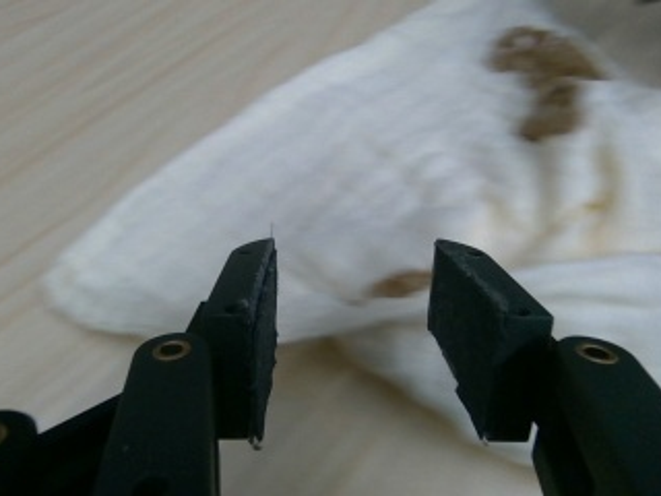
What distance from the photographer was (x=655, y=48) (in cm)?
24.1

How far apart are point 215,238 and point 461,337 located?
118 millimetres

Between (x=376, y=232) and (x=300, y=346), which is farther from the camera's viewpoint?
(x=376, y=232)

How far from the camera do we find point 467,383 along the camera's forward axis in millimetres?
84

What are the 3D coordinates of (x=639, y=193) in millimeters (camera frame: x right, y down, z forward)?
(132, -24, 196)

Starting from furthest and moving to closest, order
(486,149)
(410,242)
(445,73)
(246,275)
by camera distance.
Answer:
(445,73)
(486,149)
(410,242)
(246,275)

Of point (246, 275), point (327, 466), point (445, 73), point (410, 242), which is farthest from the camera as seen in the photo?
point (445, 73)

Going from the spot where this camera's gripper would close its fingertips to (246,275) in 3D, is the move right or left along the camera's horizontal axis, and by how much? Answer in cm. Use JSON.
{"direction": "left", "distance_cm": 2.2}

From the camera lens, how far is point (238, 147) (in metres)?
0.200

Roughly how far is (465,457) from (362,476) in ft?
0.111

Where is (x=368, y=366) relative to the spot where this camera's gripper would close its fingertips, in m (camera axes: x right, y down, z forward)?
(0.007, 0.034, 0.043)

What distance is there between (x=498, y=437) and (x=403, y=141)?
15.0cm

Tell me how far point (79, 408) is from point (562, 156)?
0.219 metres

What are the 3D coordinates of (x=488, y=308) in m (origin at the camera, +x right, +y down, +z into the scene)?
(0.027, 0.011, 0.078)

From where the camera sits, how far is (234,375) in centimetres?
7.4

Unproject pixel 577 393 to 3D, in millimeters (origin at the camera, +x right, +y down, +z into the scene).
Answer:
(33, 20, 61)

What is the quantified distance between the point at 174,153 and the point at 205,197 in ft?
0.094

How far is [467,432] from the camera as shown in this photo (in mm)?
148

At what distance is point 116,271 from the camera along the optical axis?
170mm

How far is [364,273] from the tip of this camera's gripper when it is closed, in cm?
6.0

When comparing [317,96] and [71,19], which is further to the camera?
[71,19]

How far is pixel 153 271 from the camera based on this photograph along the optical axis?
0.561 feet

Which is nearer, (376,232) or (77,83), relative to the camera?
(376,232)

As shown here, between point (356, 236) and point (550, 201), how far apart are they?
0.085m

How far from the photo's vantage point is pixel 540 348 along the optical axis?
74mm

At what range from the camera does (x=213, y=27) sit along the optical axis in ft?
0.780

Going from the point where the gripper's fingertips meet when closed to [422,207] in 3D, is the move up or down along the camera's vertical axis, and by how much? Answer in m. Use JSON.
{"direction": "up", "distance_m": 0.024}
